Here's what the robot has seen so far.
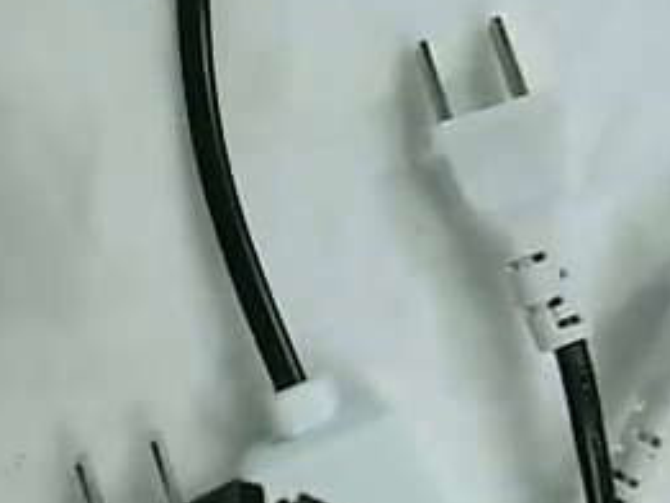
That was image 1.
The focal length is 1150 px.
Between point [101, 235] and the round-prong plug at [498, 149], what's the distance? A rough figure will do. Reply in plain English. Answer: Measured in 3D, the distance from point [101, 235] to the round-prong plug at [498, 149] is 7 centimetres.
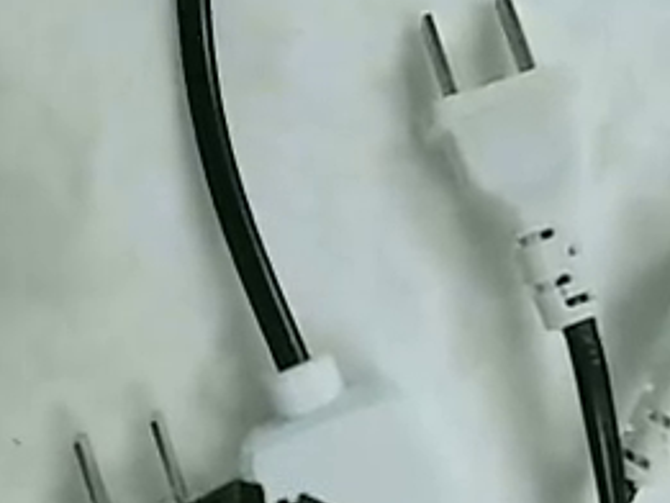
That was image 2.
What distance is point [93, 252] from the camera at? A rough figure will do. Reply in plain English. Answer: The distance from the camera to point [93, 252] is 19 centimetres.
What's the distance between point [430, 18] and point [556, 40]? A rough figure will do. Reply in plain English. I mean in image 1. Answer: Point [430, 18] and point [556, 40] are 2 centimetres apart.
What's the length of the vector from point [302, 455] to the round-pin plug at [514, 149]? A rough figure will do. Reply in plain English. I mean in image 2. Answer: As the crow flies, point [302, 455] to the round-pin plug at [514, 149] is 6 centimetres.
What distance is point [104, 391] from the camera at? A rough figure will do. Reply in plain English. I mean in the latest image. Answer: Looking through the camera, point [104, 391] is about 19 centimetres away.
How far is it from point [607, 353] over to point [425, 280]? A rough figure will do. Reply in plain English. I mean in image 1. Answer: As the crow flies, point [607, 353] to point [425, 280] is 3 centimetres.
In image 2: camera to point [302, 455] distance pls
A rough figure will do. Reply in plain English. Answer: Looking through the camera, point [302, 455] is about 18 centimetres away.
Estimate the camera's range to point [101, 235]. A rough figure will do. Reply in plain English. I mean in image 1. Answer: Point [101, 235] lies at roughly 19 centimetres from the camera.
